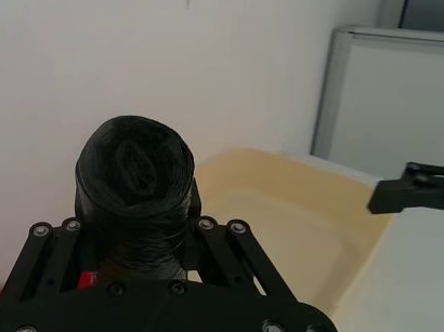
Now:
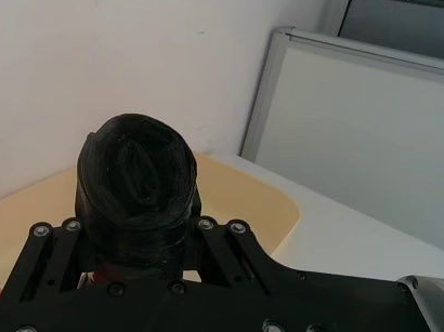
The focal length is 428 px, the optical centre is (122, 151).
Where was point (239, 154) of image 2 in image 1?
[311, 152]
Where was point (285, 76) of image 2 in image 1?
[352, 72]
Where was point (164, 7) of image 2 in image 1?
[237, 24]
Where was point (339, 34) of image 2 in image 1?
[401, 24]
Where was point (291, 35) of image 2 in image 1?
[354, 32]
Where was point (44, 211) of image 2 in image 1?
hidden
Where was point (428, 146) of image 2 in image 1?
out of view
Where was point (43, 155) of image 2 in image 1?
hidden
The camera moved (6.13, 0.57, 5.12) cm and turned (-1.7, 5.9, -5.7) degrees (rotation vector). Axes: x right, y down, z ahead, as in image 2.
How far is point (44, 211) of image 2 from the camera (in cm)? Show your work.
In image 1: hidden, so can't triangulate
Depth ≈ 53.0 cm
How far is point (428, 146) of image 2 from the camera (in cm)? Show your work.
In image 1: out of view, so can't triangulate
Depth ≈ 66.6 cm
